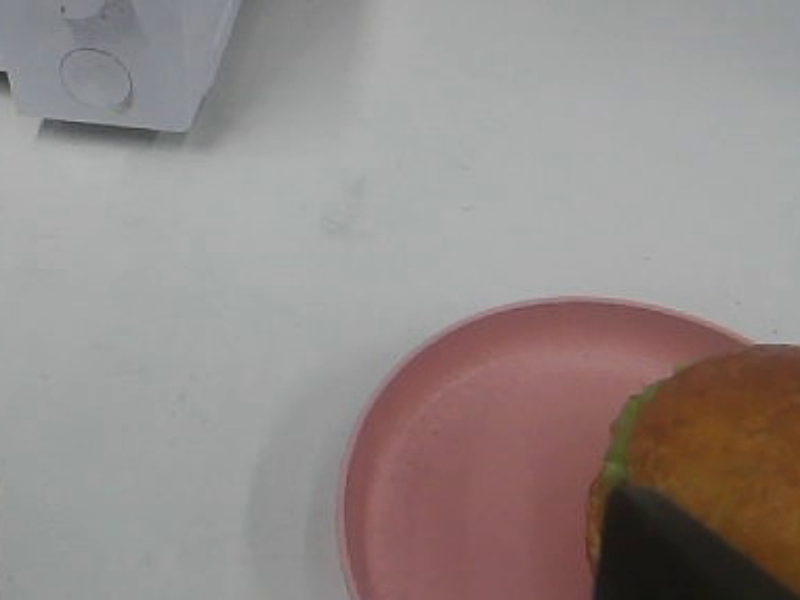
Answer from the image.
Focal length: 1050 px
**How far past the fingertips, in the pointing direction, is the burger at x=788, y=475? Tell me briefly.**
Approx. 15.7 centimeters.

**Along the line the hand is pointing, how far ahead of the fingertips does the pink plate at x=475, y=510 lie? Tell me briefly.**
The pink plate at x=475, y=510 is 23.1 centimeters ahead.

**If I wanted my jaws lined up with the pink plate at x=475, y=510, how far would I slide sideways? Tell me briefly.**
6.7 centimeters right.

